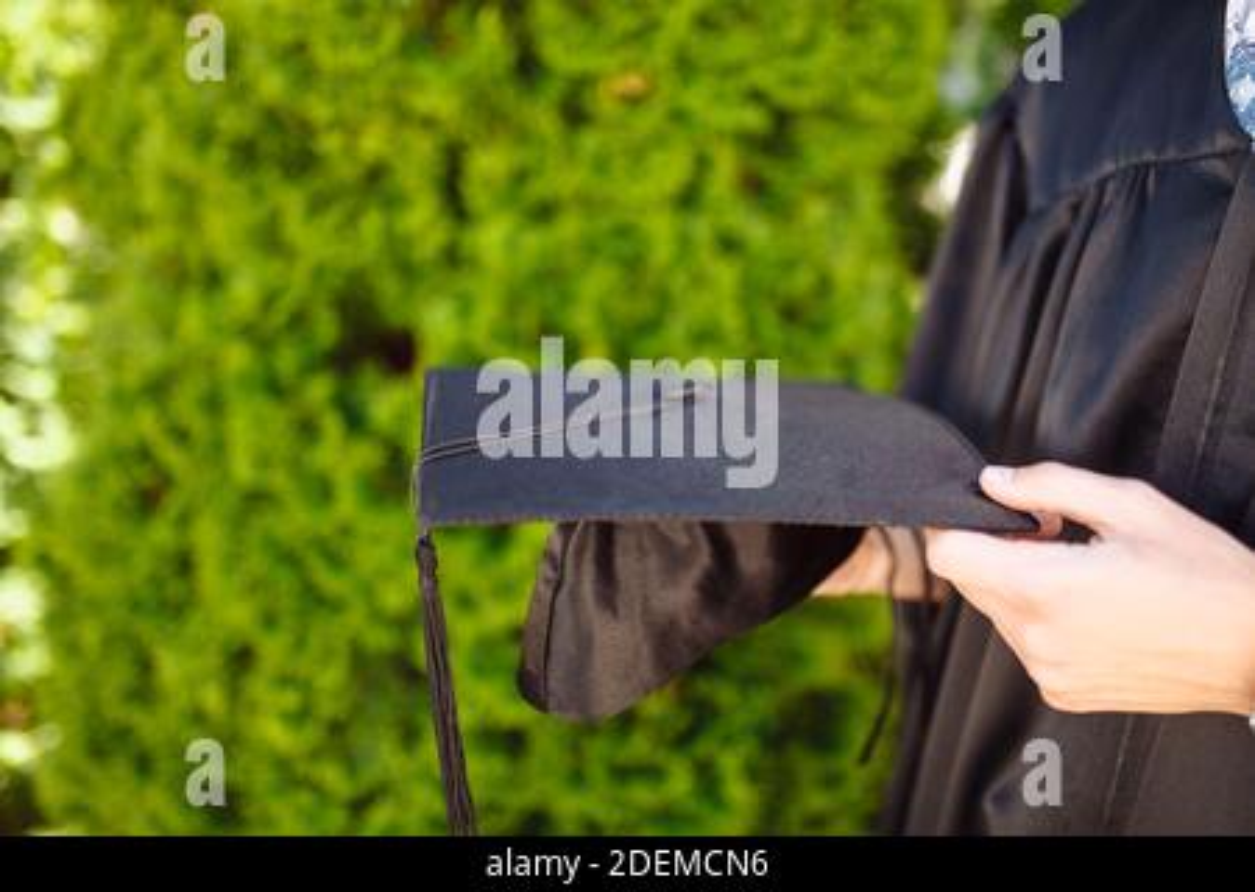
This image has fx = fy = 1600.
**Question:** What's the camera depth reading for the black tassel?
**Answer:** about 58.9cm

